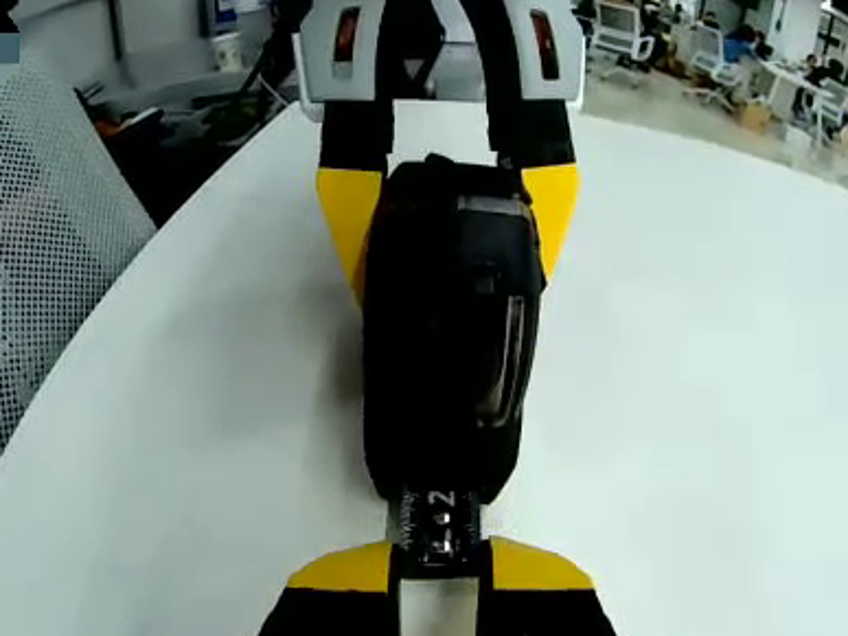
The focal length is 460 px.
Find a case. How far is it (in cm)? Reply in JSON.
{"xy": [452, 314], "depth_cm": 10.5}
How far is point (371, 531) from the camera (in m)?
0.131
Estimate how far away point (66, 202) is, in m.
0.198
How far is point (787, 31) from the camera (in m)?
3.273
